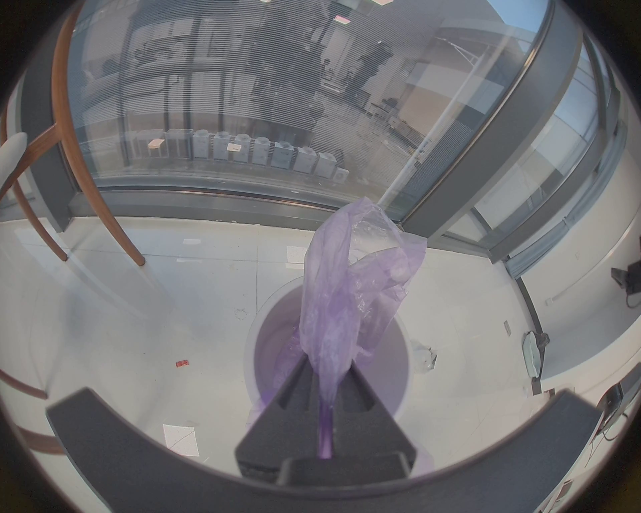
Do you think point <461, 249> or point <209, 147> is closer to the camera?
=> Point <209, 147>
Do you think point <316, 199> or point <376, 122> is closer to the camera?
=> Point <376, 122>
Do you think point <274, 150> or point <185, 289> is closer to the camera?
=> Point <185, 289>
Is point <328, 167> more than 30 inches from where the picture was taken? Reply YES or NO.
=> NO
Point <328, 167> and point <376, 122>: distance? Answer in inches.
=> 7.9 inches
